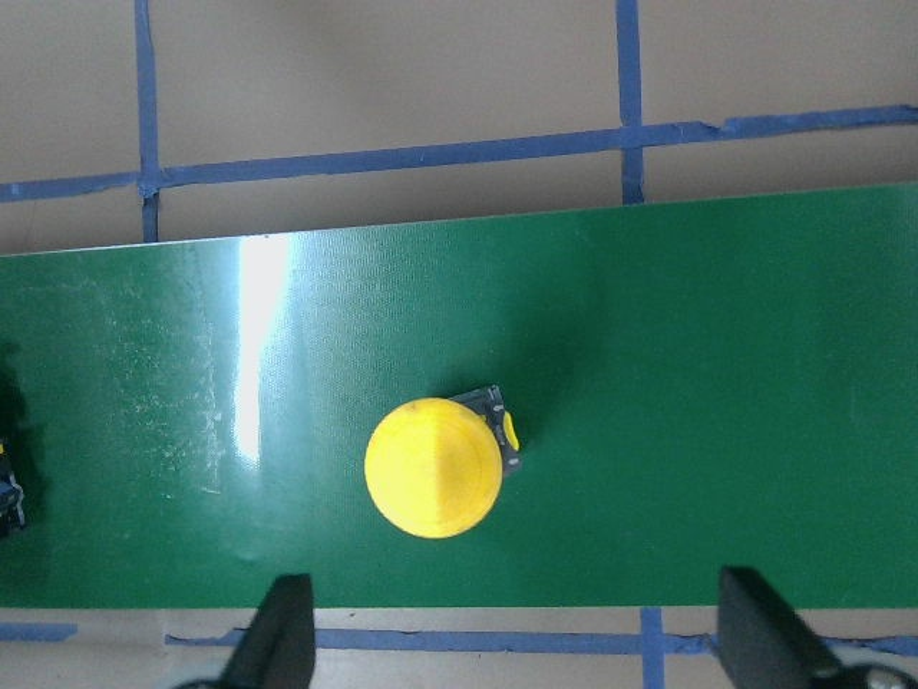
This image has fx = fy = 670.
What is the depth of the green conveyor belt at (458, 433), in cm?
25.7
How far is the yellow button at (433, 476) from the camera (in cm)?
20.7
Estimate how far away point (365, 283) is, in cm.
26.0
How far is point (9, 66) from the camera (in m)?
0.35
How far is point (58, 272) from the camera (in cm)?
27.7
